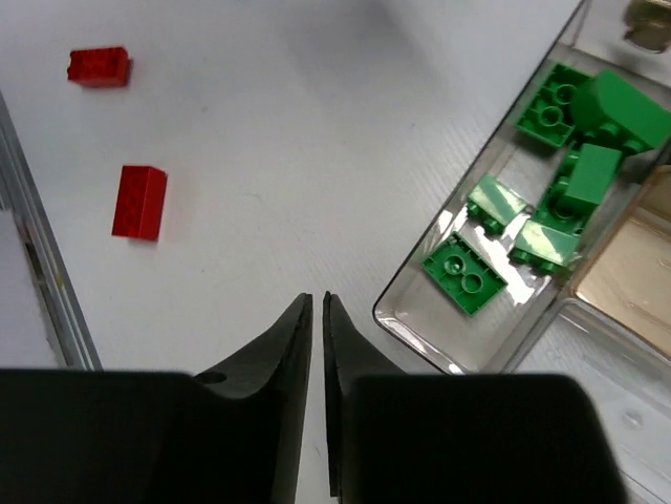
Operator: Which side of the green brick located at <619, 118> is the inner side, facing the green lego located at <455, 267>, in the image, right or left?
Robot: left
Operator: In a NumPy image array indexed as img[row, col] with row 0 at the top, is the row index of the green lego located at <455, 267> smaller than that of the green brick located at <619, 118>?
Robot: no
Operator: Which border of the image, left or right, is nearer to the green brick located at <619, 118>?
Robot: right
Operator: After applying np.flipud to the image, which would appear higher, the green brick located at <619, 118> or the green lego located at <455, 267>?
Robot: the green lego
